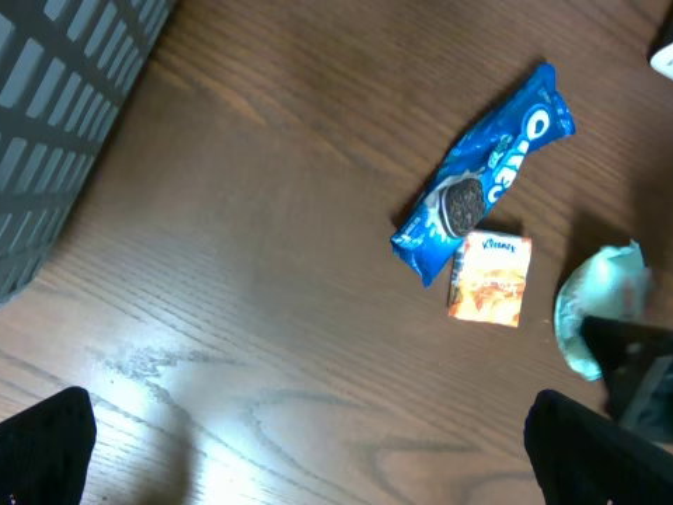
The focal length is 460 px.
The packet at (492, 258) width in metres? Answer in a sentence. The real-world width of the packet at (492, 258) is close to 0.06 m.
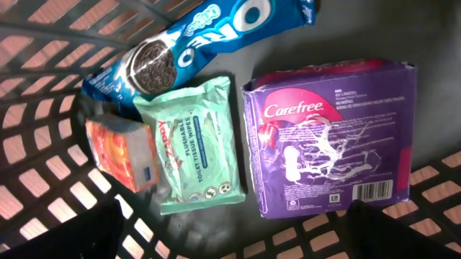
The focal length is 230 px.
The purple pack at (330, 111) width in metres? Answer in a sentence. The real-world width of the purple pack at (330, 111) is close to 0.12 m.
